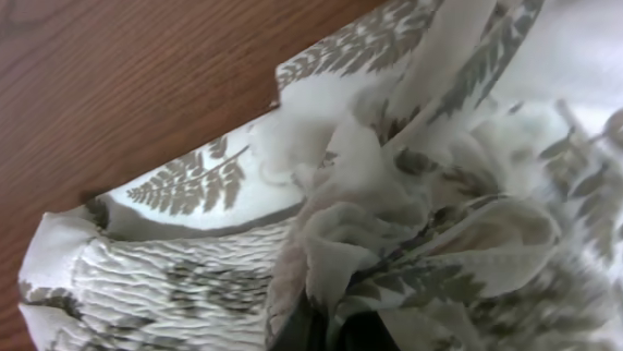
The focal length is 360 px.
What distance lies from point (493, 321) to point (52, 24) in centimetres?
33.8

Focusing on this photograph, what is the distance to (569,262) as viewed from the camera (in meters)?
0.113

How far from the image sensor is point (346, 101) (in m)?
0.150

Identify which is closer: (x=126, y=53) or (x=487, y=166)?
(x=487, y=166)

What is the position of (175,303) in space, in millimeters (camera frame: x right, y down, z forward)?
(-72, 68, 190)

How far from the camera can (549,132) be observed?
120mm

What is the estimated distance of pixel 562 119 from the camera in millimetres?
118

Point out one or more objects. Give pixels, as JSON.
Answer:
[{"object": "clothes", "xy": [411, 238]}]

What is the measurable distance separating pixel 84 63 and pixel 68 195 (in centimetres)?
9.1

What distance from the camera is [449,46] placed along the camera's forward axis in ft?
0.437

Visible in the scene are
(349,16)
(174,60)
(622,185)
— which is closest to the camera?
(622,185)

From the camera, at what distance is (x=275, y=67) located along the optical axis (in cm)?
18.0

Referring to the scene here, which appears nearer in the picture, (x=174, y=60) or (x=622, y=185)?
(x=622, y=185)

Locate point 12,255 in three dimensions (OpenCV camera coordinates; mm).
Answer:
(-217, 58, 264)

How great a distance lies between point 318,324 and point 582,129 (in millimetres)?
112

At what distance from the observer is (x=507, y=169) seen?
0.410ft

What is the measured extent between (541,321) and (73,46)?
317 mm

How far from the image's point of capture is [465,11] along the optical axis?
0.133m
